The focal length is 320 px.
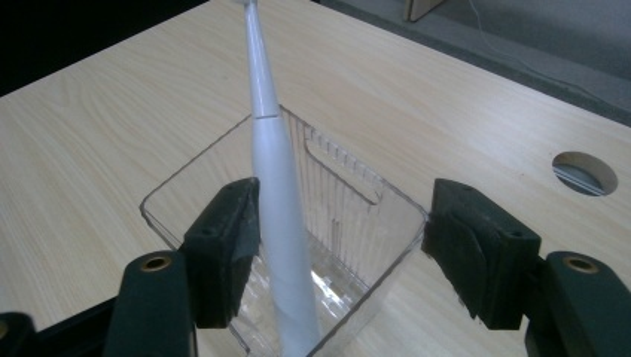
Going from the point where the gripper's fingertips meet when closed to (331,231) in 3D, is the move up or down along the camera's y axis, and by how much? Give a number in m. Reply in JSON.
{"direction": "down", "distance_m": 0.029}

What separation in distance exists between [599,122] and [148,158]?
1.449 ft

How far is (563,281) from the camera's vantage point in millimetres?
59

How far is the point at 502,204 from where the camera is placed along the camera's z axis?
26.6 cm

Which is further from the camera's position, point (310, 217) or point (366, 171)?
point (310, 217)

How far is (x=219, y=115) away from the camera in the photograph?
348 mm

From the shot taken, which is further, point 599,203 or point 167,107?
point 167,107

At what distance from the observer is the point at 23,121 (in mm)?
360

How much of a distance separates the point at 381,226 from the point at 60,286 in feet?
0.813

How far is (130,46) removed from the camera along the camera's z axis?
1.447 feet

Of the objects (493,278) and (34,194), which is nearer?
(493,278)

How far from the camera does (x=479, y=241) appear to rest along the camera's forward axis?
0.075 m

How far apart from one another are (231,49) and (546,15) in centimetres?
158.2

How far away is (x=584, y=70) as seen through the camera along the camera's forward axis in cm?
118.1

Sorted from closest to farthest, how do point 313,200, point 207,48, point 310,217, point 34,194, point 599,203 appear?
point 313,200 < point 310,217 < point 599,203 < point 34,194 < point 207,48

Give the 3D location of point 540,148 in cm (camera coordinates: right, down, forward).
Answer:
(21.0, -2.8, 29.8)

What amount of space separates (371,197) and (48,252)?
0.271 metres

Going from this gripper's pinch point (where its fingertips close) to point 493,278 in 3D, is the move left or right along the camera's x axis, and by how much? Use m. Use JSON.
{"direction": "right", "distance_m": 0.030}

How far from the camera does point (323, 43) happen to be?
0.416 metres

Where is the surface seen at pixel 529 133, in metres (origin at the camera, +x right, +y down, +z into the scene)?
(0.207, -0.044, 0.310)

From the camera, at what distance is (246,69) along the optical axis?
394mm

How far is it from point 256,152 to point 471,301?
0.388 feet

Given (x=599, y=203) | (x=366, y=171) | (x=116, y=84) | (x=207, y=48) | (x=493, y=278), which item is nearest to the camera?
(x=493, y=278)

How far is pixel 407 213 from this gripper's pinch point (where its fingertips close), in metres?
0.045

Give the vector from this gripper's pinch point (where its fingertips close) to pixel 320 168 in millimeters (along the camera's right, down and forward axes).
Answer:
(-6, -12, 69)

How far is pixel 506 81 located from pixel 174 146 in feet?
1.187

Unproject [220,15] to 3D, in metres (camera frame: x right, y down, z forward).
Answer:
(-0.139, -0.241, 0.476)
